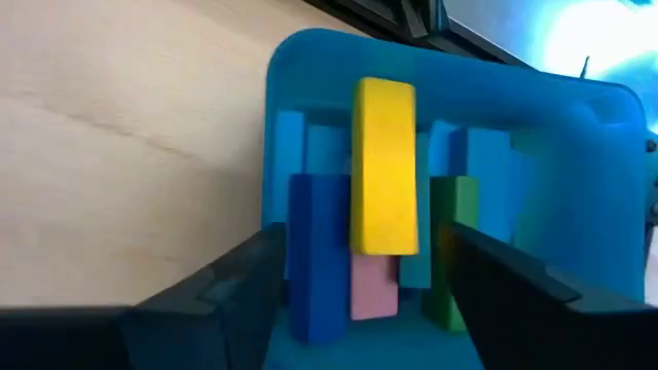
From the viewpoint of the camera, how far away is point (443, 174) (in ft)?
0.603

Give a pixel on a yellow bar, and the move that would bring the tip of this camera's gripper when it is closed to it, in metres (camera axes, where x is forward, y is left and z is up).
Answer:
(384, 163), offset (0.025, -0.012, 0.027)

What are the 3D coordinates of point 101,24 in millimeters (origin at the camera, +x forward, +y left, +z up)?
(149, 102, 72)

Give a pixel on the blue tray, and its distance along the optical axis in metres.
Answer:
(307, 71), 0.124 metres

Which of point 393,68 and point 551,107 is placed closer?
point 393,68

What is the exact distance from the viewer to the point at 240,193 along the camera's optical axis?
0.551ft

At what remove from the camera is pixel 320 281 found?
0.440 feet

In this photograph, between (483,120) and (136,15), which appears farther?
(483,120)

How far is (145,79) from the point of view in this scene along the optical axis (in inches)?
6.08

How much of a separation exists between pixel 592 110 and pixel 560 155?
0.029 m

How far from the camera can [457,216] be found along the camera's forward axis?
0.159 metres

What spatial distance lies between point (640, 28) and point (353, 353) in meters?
0.325

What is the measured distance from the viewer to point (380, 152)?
0.134m

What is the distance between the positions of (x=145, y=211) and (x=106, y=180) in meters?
0.021

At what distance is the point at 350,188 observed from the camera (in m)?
0.134

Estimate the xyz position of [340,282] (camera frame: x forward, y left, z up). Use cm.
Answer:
(13.8, -0.5, -4.0)

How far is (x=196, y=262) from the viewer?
0.161 m

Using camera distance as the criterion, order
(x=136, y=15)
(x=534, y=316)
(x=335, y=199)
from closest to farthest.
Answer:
(x=534, y=316), (x=335, y=199), (x=136, y=15)

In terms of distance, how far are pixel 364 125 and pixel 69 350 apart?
11.3cm
